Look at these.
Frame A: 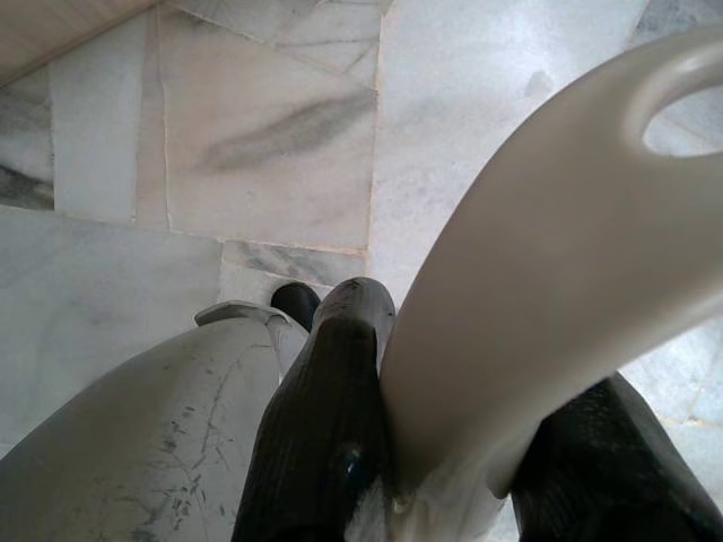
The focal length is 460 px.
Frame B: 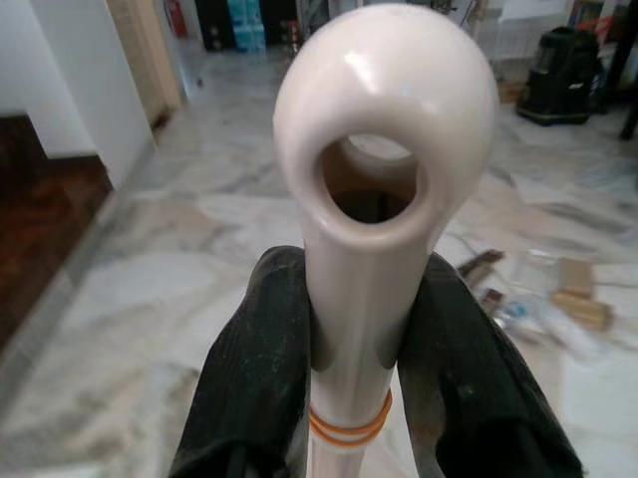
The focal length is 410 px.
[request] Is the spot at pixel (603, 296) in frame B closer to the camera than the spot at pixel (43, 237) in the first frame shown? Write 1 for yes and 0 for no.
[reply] 0
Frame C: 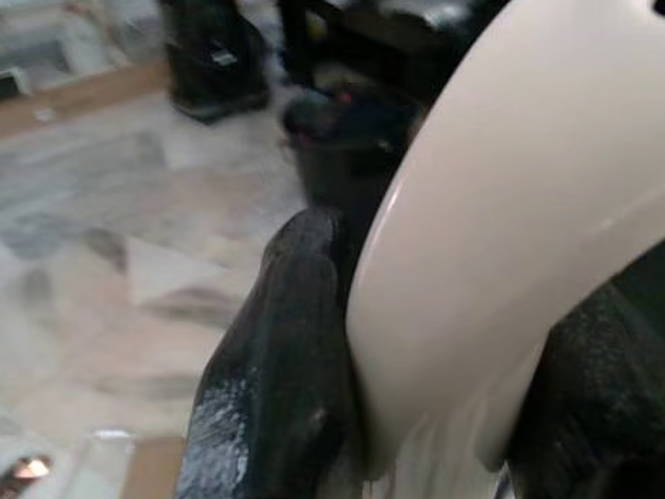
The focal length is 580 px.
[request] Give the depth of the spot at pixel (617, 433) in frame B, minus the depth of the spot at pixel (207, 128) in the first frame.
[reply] 190 mm.
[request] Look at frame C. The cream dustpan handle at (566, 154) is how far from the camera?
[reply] 69 mm.
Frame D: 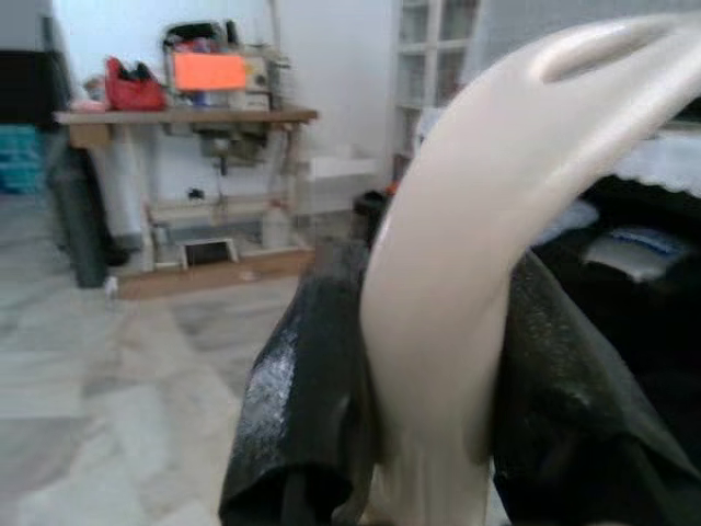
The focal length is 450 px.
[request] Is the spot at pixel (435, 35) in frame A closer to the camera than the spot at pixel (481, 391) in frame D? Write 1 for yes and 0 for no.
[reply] 0
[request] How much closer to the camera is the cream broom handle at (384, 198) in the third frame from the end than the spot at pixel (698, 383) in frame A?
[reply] 627 mm.
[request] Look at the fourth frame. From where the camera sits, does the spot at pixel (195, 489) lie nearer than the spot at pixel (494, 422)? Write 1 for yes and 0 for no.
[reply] 0
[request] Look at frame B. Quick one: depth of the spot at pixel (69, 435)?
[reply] 857 mm.
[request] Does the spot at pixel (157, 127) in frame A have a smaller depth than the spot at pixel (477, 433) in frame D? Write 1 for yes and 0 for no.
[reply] 0
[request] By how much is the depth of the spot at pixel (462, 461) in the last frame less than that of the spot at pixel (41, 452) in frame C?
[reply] 851 mm.
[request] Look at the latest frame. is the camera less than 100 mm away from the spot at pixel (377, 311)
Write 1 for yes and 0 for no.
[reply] 1
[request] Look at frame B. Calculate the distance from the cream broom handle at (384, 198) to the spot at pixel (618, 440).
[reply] 997 mm.
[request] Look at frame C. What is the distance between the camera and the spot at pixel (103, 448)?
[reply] 913 mm.
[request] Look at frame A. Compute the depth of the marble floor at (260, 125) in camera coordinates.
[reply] 606 mm.
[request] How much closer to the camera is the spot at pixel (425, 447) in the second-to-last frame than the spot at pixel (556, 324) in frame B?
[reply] 892 mm.
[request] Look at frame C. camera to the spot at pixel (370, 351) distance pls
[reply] 63 mm.
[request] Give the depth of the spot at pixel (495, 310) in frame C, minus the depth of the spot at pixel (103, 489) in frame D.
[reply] -877 mm.
